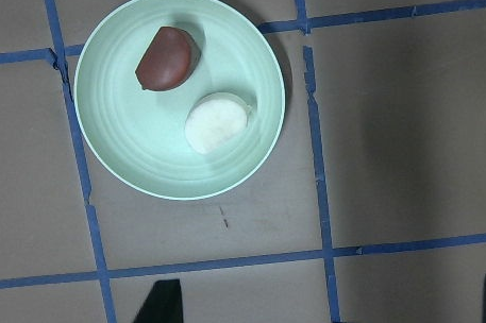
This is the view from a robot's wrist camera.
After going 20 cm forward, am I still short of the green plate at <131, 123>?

Yes.

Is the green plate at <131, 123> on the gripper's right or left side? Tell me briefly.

With the gripper as reference, the green plate at <131, 123> sits to the left.

